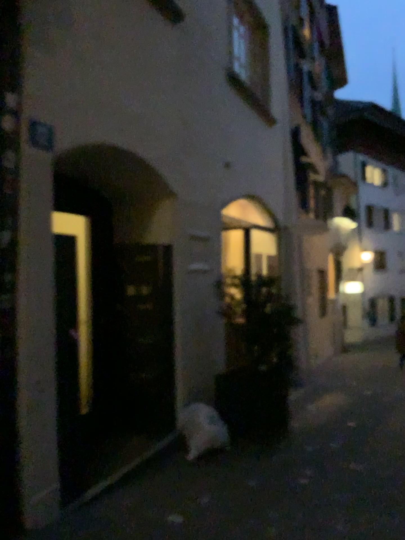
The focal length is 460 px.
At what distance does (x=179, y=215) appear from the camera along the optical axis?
4.24 m

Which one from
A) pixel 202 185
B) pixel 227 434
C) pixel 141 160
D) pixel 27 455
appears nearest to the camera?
pixel 27 455

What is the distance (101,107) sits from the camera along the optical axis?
10.2ft

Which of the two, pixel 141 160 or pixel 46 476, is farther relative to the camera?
pixel 141 160

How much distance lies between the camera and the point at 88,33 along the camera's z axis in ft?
9.86

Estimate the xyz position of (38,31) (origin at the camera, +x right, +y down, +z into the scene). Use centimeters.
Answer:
(-93, -132, 263)

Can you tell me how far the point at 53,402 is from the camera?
104 inches

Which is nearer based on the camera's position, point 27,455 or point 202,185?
point 27,455

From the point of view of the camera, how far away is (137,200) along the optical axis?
169 inches

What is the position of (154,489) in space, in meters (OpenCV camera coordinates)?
(-0.32, 1.51, 3.10)

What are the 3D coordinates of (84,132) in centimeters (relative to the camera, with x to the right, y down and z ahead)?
(-75, -84, 295)

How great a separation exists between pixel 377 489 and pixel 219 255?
8.08ft

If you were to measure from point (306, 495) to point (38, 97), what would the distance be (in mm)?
2993

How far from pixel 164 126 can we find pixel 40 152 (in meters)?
1.53

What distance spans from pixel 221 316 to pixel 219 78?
8.32ft

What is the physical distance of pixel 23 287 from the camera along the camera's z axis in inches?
98.8

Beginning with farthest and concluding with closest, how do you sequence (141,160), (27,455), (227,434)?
(227,434)
(141,160)
(27,455)

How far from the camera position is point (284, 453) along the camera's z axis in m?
3.89

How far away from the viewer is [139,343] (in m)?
4.11

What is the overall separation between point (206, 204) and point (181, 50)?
143cm

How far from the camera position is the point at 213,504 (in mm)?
2900

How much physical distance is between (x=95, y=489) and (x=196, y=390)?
154cm
